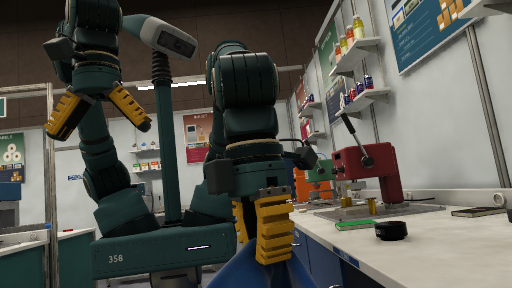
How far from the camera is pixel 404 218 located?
3.879 feet

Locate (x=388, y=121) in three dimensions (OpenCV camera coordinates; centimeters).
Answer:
(83.6, -14.2, 199.7)

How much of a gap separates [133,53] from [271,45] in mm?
3805

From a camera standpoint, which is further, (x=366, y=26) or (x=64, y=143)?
(x=64, y=143)

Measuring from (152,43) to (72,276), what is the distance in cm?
240.4

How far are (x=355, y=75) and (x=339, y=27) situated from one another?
504 millimetres

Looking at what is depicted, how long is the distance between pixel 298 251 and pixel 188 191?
3747 millimetres

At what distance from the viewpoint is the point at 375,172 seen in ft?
4.590

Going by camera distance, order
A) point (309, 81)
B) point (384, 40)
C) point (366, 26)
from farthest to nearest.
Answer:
point (309, 81), point (366, 26), point (384, 40)

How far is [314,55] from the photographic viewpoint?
11.465 feet

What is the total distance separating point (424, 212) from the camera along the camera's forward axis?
4.142 feet

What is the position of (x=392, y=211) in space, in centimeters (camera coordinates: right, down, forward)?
(57.7, 28.5, 133.9)

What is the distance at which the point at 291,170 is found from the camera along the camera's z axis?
3985mm

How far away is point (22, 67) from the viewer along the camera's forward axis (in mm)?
8471

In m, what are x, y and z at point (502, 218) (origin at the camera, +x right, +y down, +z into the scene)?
(0.734, 0.222, 0.944)

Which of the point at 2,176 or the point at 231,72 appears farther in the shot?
the point at 2,176

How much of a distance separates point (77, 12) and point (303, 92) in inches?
148.46

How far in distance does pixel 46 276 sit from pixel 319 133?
256.5 centimetres

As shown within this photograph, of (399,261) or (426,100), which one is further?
(426,100)

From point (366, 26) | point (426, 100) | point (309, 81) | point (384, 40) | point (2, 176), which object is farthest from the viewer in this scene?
point (2, 176)

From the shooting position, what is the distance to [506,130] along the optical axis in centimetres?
113.8

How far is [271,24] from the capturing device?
29.455 feet

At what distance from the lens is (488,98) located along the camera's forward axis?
3.914ft
